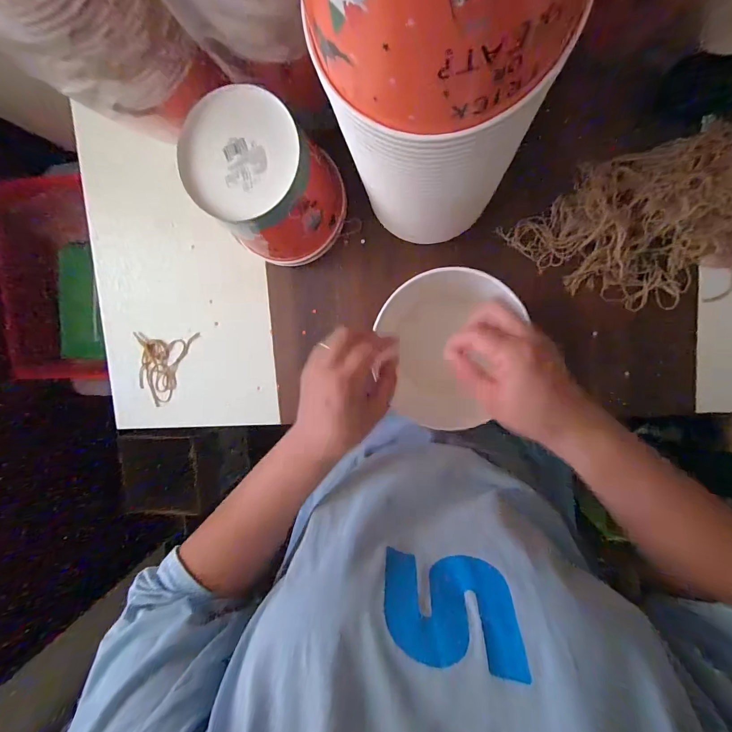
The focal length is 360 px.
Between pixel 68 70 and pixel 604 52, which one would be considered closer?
pixel 68 70

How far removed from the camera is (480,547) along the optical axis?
242 millimetres

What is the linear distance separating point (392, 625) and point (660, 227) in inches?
19.80

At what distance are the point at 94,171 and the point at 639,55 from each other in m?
0.744

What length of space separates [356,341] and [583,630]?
0.232 meters

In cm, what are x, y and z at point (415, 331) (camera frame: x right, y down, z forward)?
(6.9, -4.9, 50.3)

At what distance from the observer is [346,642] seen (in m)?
0.192

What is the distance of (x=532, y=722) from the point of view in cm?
16.6

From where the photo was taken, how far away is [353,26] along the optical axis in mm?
156

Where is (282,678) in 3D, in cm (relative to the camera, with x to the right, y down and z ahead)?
(-4.4, 16.6, 18.8)

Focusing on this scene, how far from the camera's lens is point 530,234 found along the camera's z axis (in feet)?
1.502

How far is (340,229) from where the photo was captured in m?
0.490

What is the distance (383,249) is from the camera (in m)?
0.494

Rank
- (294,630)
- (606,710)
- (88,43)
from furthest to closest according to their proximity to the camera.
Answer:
(88,43)
(294,630)
(606,710)

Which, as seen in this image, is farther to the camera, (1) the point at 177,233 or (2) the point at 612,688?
(1) the point at 177,233

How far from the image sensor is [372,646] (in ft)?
0.628

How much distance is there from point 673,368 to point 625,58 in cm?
37.5

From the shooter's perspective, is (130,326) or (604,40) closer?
(604,40)

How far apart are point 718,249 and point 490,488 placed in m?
0.416

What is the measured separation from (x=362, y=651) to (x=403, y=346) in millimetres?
367

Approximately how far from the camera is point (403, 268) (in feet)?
1.637

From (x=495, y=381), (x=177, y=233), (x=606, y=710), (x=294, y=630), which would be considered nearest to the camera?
(x=606, y=710)

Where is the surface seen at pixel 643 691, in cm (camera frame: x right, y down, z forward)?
(13.4, 15.7, 17.2)
